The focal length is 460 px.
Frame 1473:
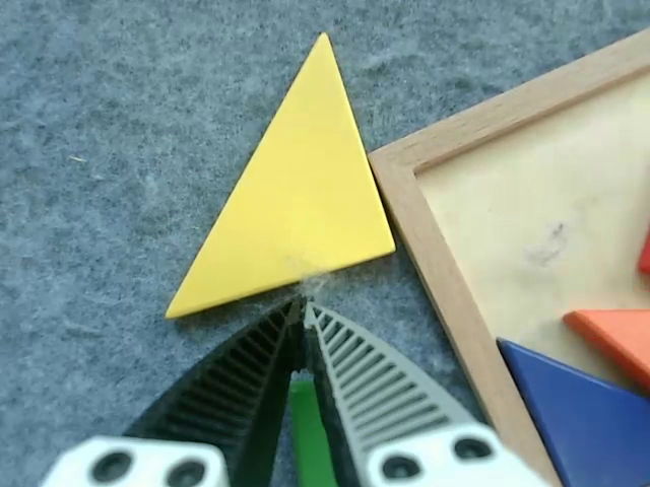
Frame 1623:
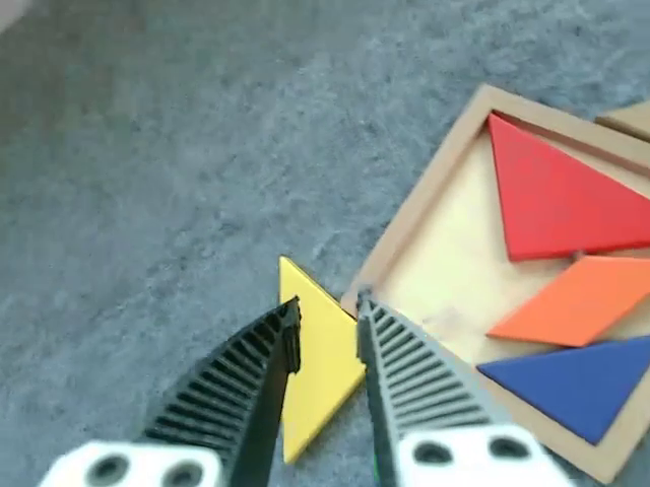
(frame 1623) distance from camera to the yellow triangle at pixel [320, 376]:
8.0 in
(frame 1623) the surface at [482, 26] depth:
8.8 in
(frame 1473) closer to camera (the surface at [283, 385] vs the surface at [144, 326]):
the surface at [283, 385]
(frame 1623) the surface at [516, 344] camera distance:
7.2 in
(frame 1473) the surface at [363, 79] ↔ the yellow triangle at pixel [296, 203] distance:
1.7 in
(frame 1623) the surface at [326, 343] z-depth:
8.1 in
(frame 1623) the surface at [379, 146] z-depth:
9.0 in
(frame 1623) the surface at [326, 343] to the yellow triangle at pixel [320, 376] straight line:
0.6 in
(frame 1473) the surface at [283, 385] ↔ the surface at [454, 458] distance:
1.9 in
